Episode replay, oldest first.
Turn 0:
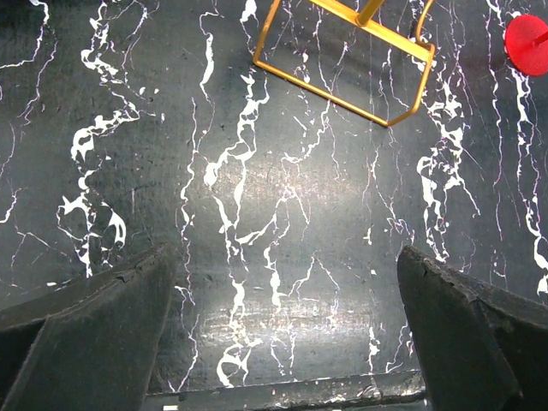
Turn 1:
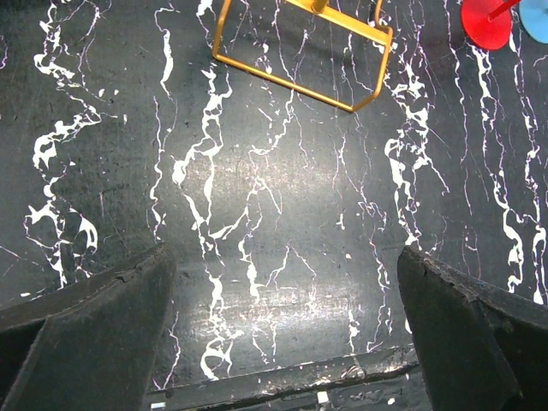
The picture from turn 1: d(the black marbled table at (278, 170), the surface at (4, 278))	23.9 cm
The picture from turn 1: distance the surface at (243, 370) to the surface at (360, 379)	12.1 cm
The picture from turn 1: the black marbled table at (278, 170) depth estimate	35.4 cm
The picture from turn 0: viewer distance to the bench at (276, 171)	34.3 cm
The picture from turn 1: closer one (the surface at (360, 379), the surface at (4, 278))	the surface at (4, 278)
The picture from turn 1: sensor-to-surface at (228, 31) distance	35.2 cm
